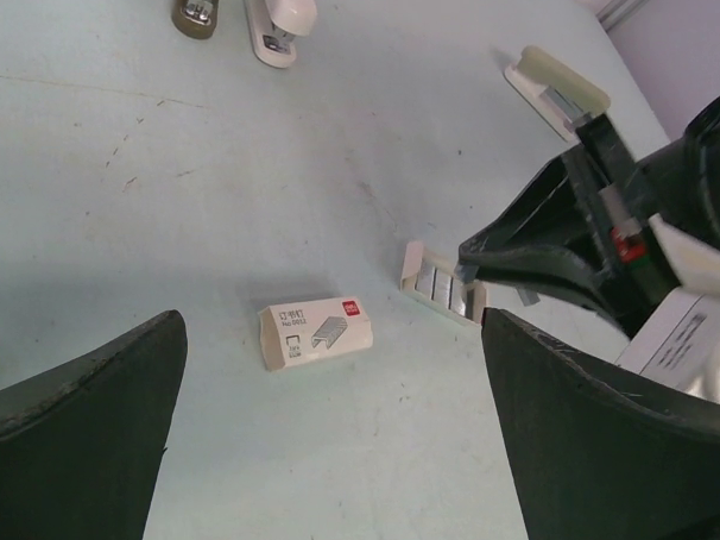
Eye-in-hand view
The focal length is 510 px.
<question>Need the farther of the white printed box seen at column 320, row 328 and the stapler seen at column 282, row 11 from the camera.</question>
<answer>the stapler</answer>
